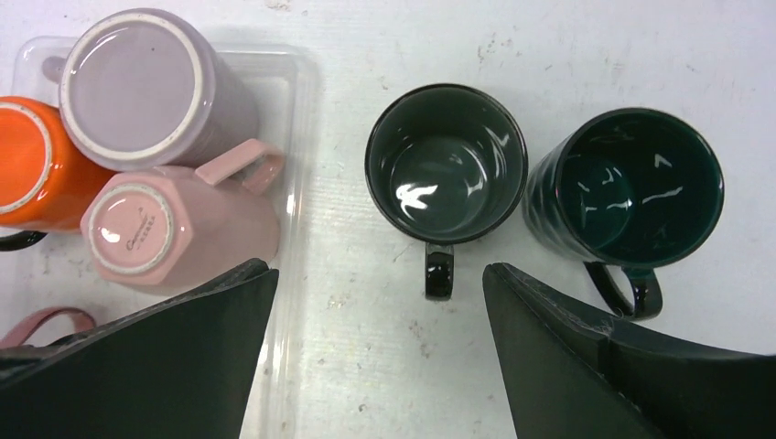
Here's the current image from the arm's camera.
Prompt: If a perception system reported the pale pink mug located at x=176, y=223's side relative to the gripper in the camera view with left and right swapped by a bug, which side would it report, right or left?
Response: right

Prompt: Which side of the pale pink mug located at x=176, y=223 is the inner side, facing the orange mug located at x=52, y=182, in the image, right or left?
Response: left

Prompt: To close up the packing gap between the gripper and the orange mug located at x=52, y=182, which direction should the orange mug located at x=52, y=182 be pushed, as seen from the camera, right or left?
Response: right

